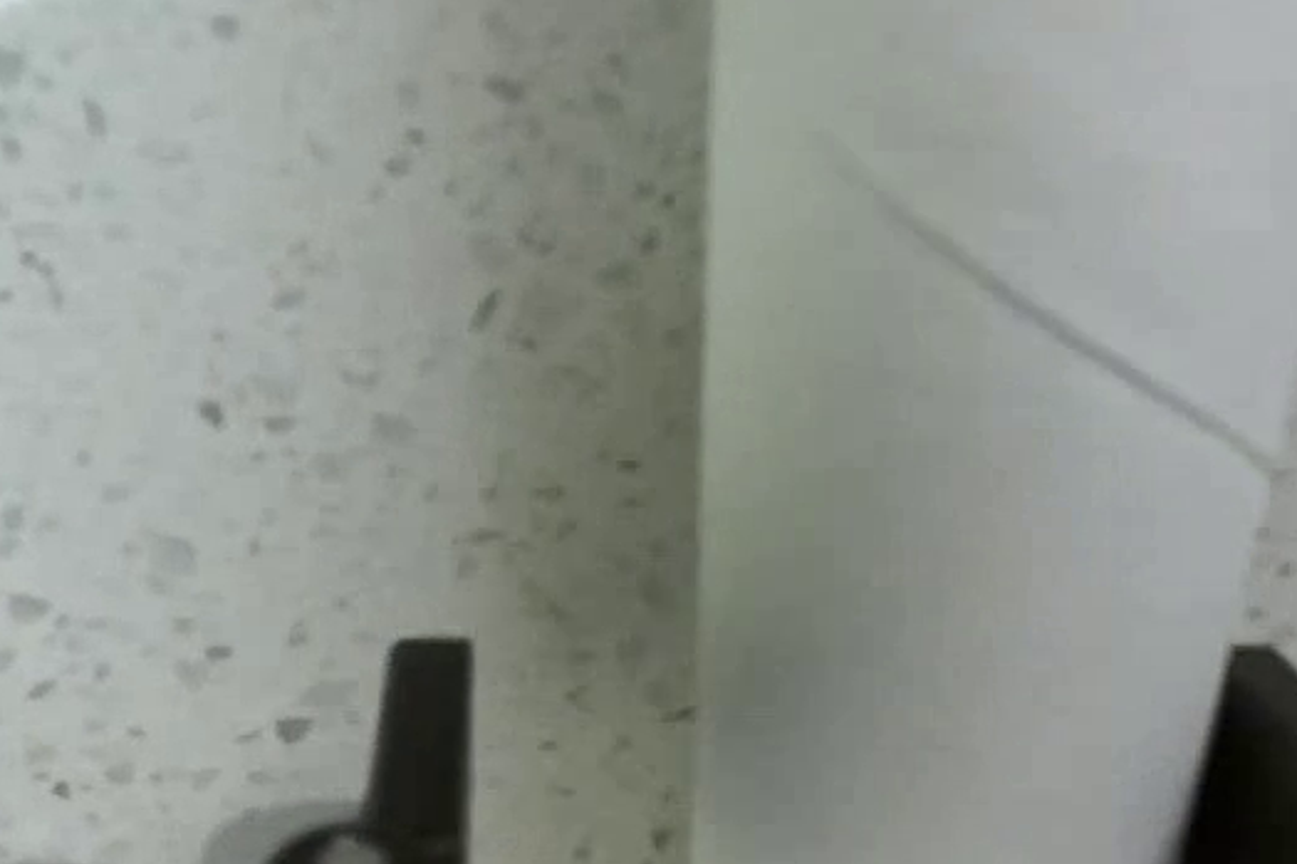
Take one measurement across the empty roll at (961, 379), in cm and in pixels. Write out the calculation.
True size ≈ 4.5 cm
Endpoints: (702, 365), (1293, 397)
Size in pixels = sqrt((1293 - 702)^2 + (397 - 365)^2) = 592 px
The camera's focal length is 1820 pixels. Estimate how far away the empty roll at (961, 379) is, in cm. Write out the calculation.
Depth = focal length * true size / size in pixels = 1820 * 4.5 / 592 = 13.8 cm
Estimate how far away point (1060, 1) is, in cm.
12.1
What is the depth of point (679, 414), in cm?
17.7
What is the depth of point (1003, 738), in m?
0.15
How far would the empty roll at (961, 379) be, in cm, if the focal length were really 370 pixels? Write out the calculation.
Depth = focal length * true size / size in pixels = 370 * 4.5 / 592 = 2.8 cm
